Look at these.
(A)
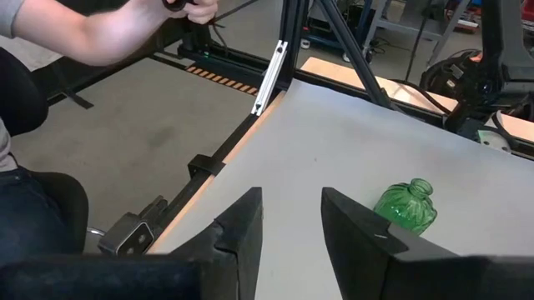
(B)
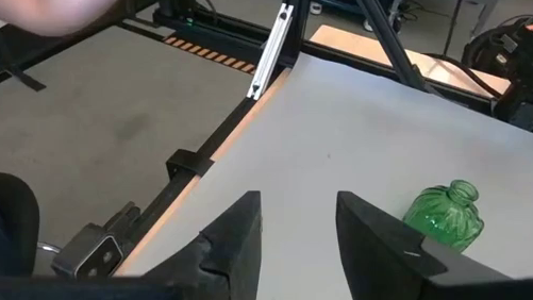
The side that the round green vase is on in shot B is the right.
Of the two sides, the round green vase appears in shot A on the right.
